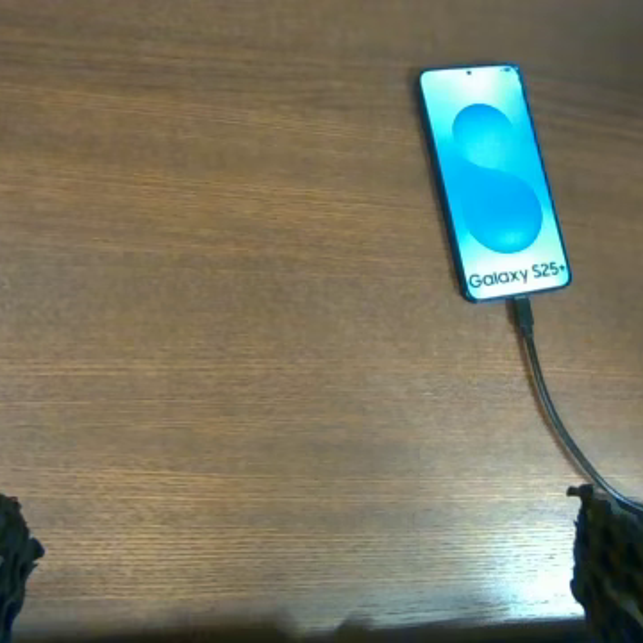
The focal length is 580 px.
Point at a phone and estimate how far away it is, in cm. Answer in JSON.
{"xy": [506, 234], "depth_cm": 37.0}
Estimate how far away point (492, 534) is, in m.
0.343
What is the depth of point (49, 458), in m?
0.303
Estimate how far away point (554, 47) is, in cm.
41.2
